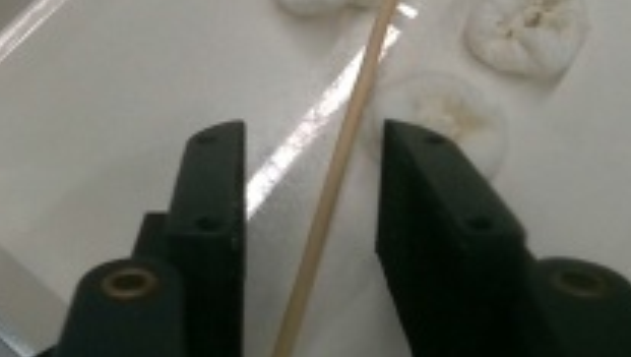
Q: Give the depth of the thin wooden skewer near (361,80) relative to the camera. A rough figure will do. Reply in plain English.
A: Maybe 0.13 meters.
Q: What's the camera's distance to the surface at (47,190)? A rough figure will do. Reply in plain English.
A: Around 0.12 meters.
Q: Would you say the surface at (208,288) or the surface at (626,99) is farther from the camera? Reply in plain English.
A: That's the surface at (626,99).
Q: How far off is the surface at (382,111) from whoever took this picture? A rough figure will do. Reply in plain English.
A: Close to 0.13 meters.
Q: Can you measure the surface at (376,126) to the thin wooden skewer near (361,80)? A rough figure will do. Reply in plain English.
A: Straight line: 0.01 meters.
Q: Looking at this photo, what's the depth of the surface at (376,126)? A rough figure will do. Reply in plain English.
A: About 0.13 meters.
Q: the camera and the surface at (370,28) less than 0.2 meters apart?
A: yes
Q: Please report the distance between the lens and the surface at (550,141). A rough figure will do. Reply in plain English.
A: I'd estimate 0.13 meters.
